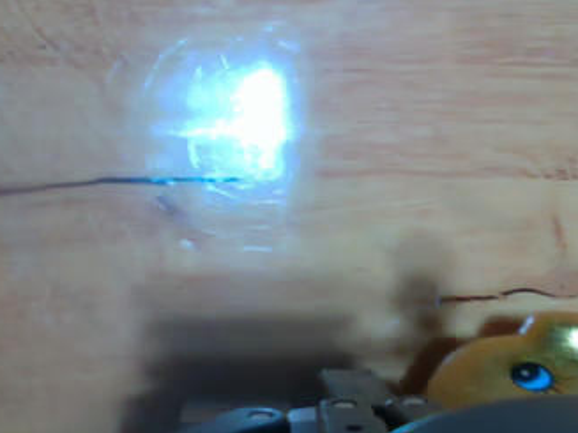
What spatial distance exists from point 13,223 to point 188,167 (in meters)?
0.086

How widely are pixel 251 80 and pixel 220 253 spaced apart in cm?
8.3

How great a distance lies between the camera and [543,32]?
0.390m

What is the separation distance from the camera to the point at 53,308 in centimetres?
36.7

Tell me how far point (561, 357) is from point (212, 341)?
15.1 centimetres

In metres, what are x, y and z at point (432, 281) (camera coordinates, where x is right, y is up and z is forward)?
(0.067, -0.031, 0.386)

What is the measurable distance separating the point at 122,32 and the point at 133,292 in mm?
122

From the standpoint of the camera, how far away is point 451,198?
38.6 cm

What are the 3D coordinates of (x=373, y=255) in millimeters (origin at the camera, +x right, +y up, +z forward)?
(40, -18, 383)

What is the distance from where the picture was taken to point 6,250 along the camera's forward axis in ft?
1.196

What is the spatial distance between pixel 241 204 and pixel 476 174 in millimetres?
112

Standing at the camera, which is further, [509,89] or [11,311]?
[509,89]

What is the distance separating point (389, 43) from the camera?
1.255 ft

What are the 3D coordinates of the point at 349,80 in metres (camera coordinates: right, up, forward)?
(0.028, 0.064, 0.381)

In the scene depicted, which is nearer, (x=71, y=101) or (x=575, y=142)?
(x=71, y=101)

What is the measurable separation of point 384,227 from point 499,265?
0.187 feet

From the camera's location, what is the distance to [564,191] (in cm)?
39.2

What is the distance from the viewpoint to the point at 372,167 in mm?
382

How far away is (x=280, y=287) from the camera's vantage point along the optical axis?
37.8 centimetres

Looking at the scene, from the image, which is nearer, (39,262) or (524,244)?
(39,262)

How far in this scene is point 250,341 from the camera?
37.7 cm
